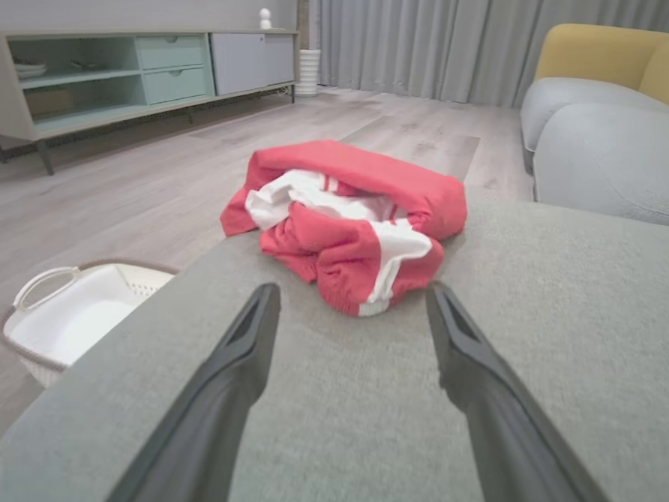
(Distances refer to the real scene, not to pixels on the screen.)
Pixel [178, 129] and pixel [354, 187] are two hundred twenty-two centimetres apart.
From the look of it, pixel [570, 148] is ninety-six centimetres from the camera.
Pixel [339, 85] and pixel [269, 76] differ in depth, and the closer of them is pixel [269, 76].
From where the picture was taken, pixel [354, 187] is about thirty centimetres away.
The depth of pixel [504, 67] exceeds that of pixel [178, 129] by one hundred two centimetres.
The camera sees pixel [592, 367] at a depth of twenty centimetres.
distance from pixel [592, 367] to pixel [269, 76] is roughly two hundred eighty centimetres
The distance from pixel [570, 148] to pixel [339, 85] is three hundred thirty-one centimetres.
